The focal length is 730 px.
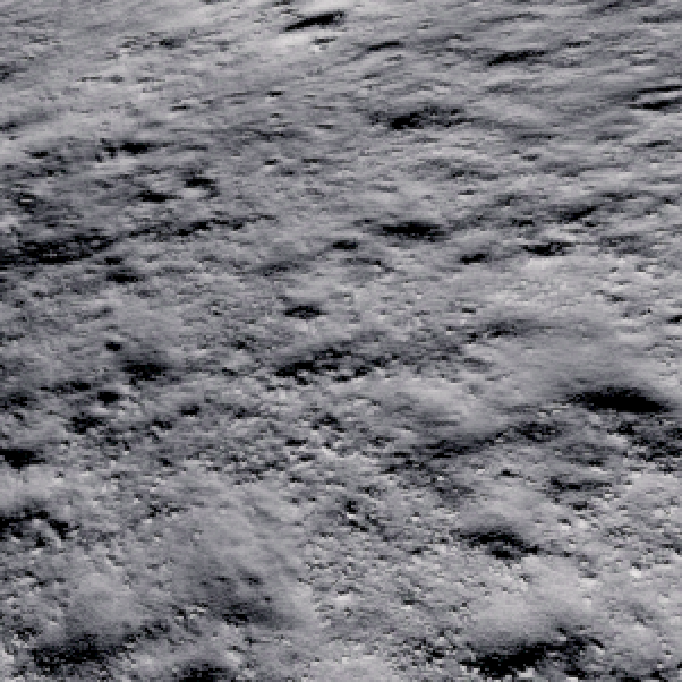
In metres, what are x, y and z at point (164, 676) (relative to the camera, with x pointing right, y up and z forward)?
(-1.62, -3.03, 6.42)

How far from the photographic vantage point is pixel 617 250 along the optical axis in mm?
9129

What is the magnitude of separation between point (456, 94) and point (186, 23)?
10.5 metres

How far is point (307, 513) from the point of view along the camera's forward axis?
7413mm

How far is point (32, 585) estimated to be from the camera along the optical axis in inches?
290

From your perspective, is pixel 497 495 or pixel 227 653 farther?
pixel 497 495

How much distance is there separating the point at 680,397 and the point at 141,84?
571 inches

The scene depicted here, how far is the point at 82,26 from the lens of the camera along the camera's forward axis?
2252 centimetres

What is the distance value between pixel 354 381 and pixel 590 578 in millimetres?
3270

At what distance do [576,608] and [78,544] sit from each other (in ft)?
16.3

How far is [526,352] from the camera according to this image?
8322 mm

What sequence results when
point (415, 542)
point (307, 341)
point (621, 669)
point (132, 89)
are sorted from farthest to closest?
1. point (132, 89)
2. point (307, 341)
3. point (415, 542)
4. point (621, 669)

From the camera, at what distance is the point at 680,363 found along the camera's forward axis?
25.5ft

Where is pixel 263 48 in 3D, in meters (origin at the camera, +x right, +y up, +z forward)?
(-1.88, 6.86, 16.83)

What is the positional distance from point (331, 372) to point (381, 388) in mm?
691

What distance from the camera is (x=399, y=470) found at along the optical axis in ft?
24.8

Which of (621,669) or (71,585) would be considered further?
(71,585)

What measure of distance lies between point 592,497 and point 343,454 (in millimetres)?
2428

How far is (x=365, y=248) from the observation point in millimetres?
10372

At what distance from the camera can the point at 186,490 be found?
7915 millimetres

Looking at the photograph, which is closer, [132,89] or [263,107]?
[263,107]

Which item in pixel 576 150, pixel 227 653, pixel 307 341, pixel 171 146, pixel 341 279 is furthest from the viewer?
pixel 171 146

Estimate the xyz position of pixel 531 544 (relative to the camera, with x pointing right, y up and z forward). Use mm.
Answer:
(1632, -1797, 6709)
